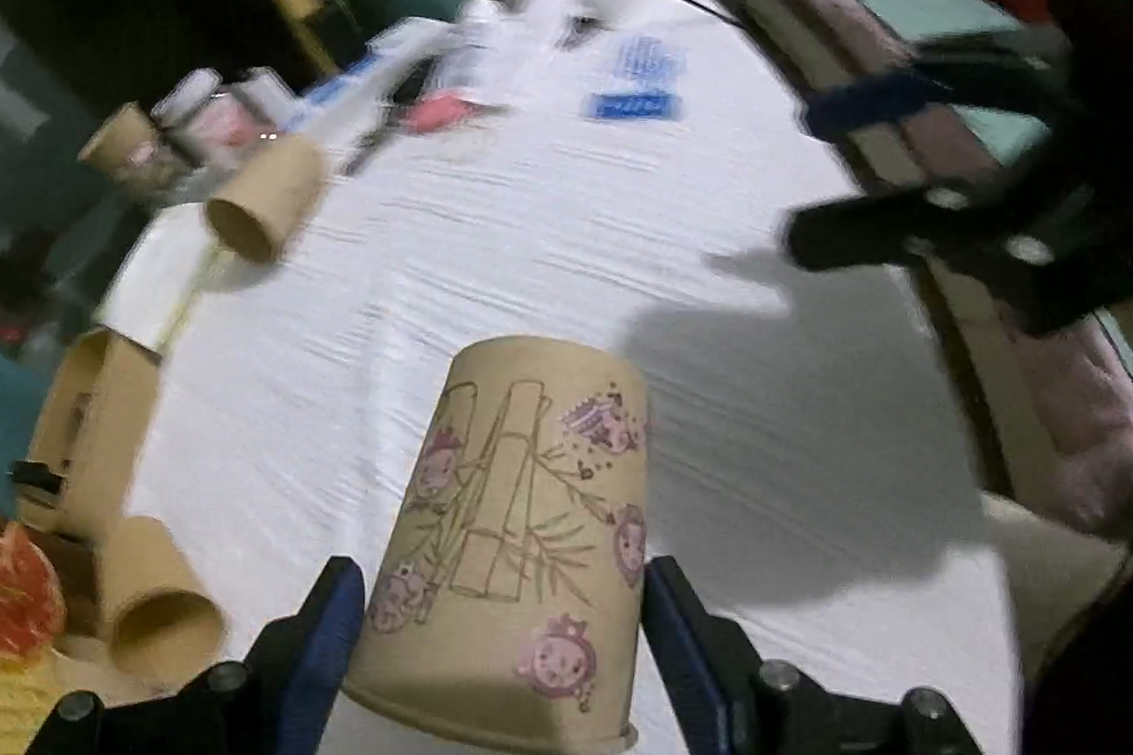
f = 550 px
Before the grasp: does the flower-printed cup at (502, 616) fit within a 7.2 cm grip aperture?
yes
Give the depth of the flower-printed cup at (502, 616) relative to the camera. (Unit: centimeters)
8.5 cm
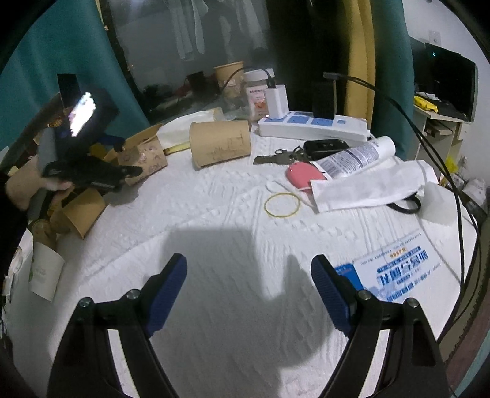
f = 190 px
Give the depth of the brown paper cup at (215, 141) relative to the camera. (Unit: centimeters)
25.1 cm
